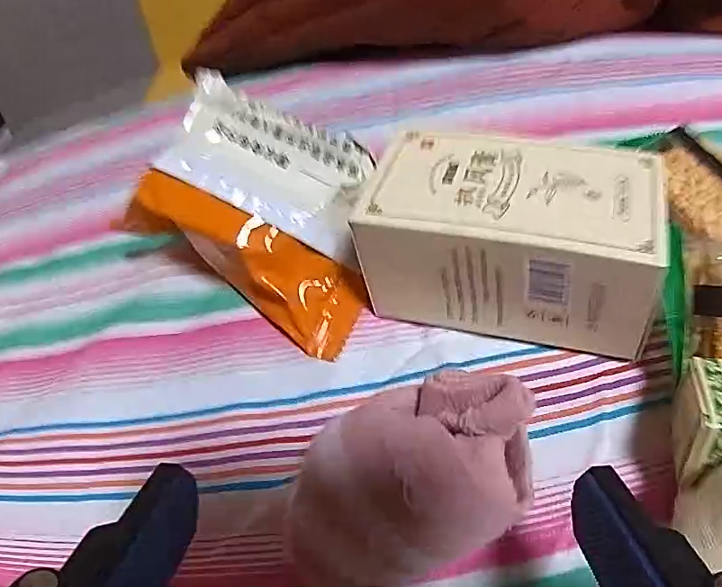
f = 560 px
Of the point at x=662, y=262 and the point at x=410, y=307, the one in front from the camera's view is the point at x=662, y=262.
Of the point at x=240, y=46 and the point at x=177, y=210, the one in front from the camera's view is the point at x=177, y=210.
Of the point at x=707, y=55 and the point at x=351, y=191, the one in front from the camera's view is the point at x=351, y=191.
